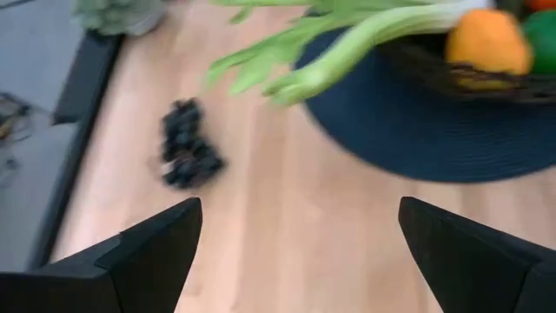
[INFO] Hand cam up/down from the gripper axis for the yellow-orange round fruit located at (487, 43): up
[INFO] left/right shift for the yellow-orange round fruit located at (487, 43): 16.9cm right
[INFO] gripper approach offset of the yellow-orange round fruit located at (487, 43): 16.5cm
